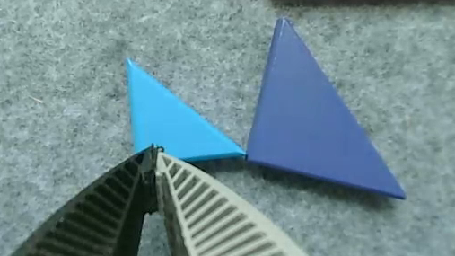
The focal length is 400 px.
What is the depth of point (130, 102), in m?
0.129
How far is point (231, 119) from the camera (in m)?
0.134
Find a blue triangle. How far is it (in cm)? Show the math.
Position in the image: (306, 133)
Endpoints: (261, 163), (345, 106)
Apparent size = √((345 - 261)² + (163 - 106)²) = 102 px
Actual size ≈ 3.0 cm
Distance = focal length · actual size / apparent size = 400 · 3.0 / 102 = 11.8 cm
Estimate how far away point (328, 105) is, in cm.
12.2
